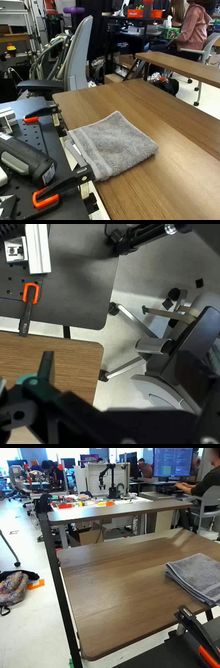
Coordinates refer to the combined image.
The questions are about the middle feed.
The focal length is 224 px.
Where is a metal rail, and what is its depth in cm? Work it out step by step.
Position in the image: (37, 248)
Edge pixels: (27, 249), (48, 247)
Span in the image = sqrt((48 - 27)^2 + (249 - 247)^2) = 21 px
True span: about 3.8 cm
Distance from the camera = focal length * true span / span in the image = 224 * 3.8 / 21 = 40.5 cm
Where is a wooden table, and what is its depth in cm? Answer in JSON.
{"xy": [4, 352], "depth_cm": 46.8}
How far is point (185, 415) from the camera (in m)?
0.09
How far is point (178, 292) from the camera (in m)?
1.24
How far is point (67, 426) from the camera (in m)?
0.08
